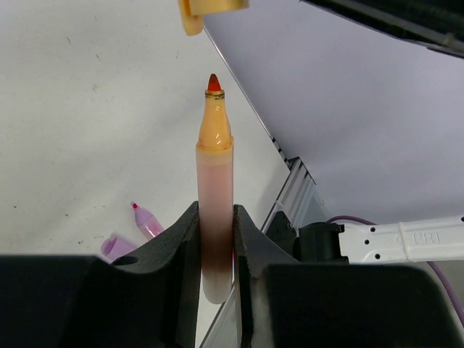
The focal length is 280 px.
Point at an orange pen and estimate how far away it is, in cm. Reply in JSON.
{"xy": [214, 145], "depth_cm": 10.3}
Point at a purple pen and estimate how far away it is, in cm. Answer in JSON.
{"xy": [147, 222], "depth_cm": 34.7}
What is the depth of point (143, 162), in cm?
37.8
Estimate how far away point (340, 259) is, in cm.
40.3
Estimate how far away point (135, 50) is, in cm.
41.9
